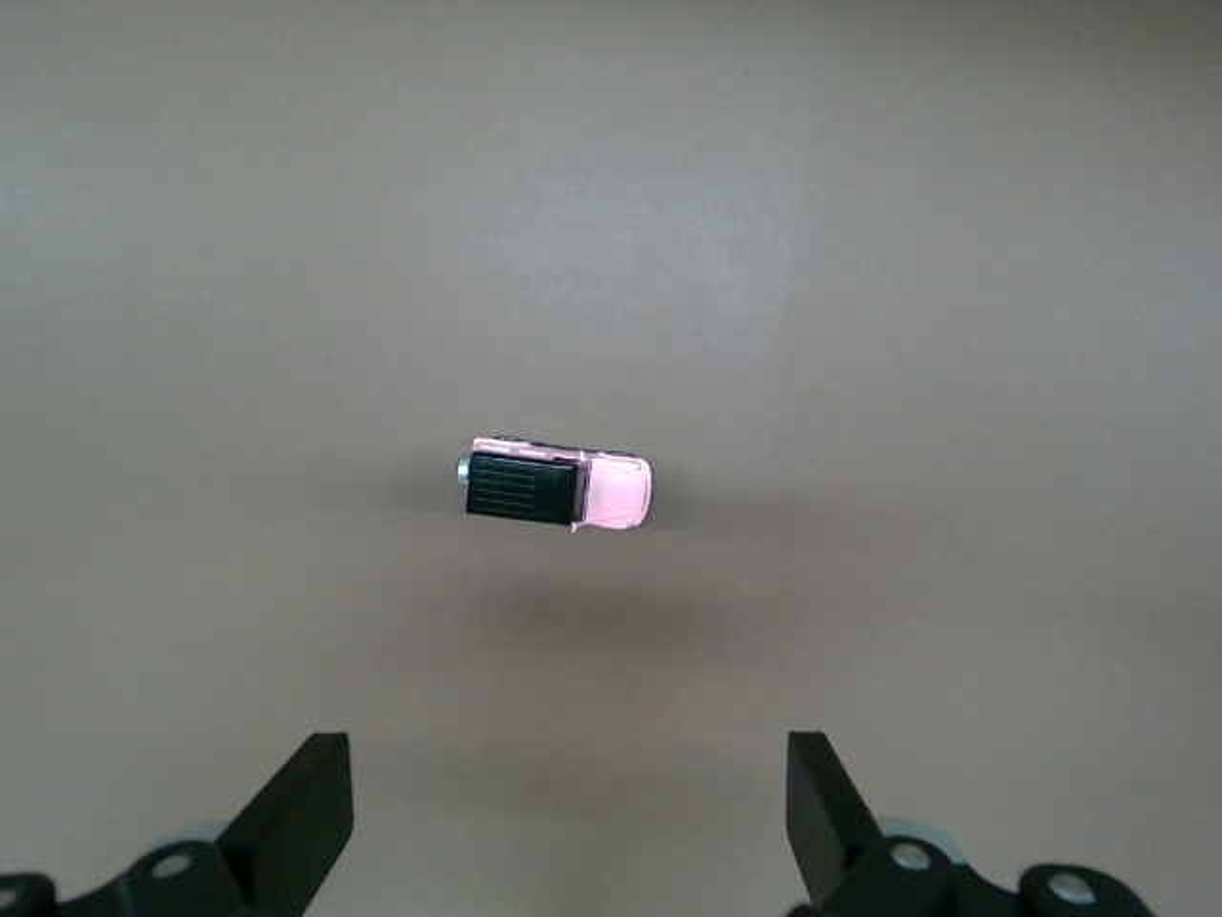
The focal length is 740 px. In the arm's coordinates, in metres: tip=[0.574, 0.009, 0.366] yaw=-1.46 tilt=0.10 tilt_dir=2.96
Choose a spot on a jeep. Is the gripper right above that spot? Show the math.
Jeep: pixel (560, 490)
Spot straight below the gripper: (616, 465)
Offset right in the image ≈ -0.037 m
Offset up in the image ≈ -0.012 m
Image right, in the arm's axes = (cos(yaw), sin(yaw)) = (cos(-1.46), sin(-1.46)) = (0.111, -0.994)
Image up, in the arm's axes = (-sin(yaw), cos(yaw)) = (0.994, 0.111)
Move = offset right * image right + offset up * image up = -0.037 * (0.111, -0.994) + (-0.012) * (0.994, 0.111) = (-0.016, 0.035) m
Target = tip + move = (0.574, 0.009) + (-0.016, 0.035) = (0.558, 0.044) m
Length of the move = sqrt((-0.016)^2 + 0.035^2) = 0.038 m
Lined up (within 0.02 m)? 0.038 >= 0.02, so no
